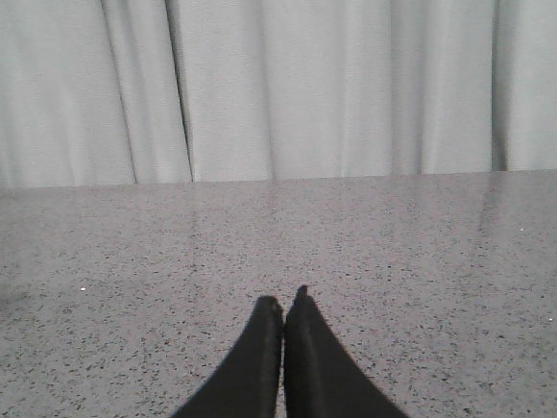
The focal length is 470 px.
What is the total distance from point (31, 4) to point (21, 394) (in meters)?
0.459

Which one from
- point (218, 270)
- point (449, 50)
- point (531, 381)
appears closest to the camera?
point (531, 381)

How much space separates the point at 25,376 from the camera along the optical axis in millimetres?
276

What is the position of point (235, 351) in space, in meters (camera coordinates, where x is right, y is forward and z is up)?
(-0.008, 0.087, -0.026)

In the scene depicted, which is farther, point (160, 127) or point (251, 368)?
point (160, 127)

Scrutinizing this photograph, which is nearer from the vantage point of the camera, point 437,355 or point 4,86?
point 437,355

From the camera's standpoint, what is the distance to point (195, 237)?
0.451 meters

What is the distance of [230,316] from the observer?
0.324 m

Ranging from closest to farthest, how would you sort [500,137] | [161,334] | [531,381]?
[531,381]
[161,334]
[500,137]

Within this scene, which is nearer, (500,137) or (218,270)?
(218,270)

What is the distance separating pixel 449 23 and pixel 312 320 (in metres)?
0.553

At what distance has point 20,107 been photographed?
1.912 ft

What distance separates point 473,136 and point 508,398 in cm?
44.3

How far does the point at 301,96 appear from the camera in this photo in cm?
61.4

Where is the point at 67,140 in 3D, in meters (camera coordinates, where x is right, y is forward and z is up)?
(-0.263, 0.597, 0.085)

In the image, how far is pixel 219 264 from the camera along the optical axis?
39.8cm

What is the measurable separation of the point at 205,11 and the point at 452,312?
42.6 cm

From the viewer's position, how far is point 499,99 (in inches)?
24.70

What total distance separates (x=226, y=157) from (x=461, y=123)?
307mm

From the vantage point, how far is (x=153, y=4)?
539mm

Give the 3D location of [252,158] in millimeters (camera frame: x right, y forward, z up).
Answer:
(-34, 612, 66)

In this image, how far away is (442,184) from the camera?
58.5 centimetres

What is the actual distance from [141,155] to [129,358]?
37.1cm
